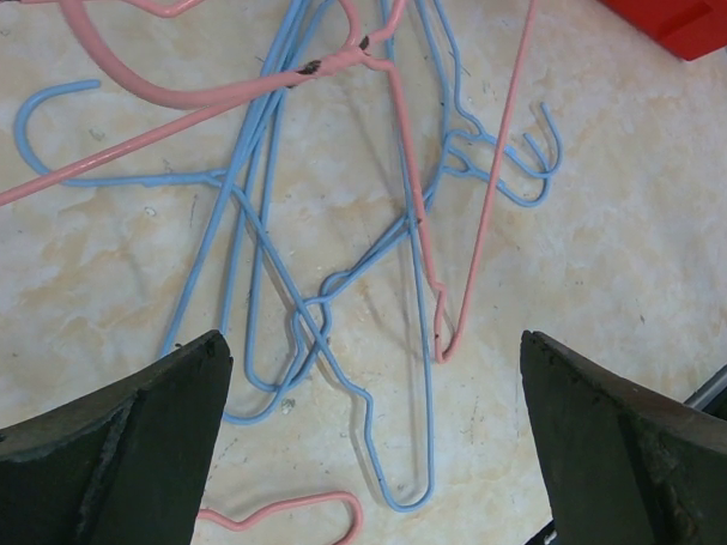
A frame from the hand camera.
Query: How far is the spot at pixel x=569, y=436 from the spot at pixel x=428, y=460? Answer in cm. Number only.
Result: 23
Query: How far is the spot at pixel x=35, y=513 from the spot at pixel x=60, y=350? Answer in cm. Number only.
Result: 21
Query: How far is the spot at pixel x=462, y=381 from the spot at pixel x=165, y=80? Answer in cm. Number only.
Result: 26
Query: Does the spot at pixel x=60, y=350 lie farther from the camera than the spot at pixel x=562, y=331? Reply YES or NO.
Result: NO.
